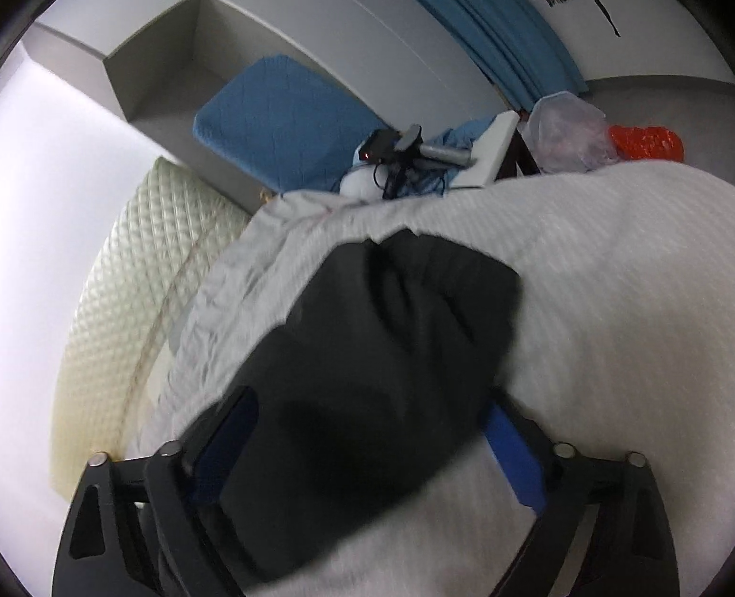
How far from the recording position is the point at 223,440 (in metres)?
0.087

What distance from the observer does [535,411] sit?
9.6cm

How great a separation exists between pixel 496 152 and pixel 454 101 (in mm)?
668

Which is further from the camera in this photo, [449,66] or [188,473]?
[449,66]

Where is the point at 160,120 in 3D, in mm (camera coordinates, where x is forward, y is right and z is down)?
(762, -804, -708)

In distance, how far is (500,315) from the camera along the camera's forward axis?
0.131 meters

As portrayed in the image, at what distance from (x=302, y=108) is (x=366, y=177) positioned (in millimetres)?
287

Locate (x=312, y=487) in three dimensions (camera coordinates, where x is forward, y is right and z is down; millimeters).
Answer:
(118, -27, 91)

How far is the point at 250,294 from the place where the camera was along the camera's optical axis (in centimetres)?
48.9

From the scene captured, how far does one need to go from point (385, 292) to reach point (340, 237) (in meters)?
0.193

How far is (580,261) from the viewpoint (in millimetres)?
114

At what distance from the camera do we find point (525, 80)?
98.5 centimetres

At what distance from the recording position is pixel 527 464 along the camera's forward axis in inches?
2.73

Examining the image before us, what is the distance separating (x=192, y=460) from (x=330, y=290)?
5.03 inches

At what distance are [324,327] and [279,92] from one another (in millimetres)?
744

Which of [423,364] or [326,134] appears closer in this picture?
[423,364]

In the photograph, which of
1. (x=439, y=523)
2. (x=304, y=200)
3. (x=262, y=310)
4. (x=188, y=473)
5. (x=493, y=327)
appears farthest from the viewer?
(x=304, y=200)

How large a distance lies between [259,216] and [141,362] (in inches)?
30.14

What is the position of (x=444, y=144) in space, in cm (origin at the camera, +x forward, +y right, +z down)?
(58.4, 17.7, -35.4)

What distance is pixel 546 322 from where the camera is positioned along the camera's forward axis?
0.113 m

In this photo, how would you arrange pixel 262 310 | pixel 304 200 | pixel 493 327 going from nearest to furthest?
pixel 493 327
pixel 262 310
pixel 304 200

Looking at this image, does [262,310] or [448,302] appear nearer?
[448,302]

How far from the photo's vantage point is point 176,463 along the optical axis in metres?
0.063
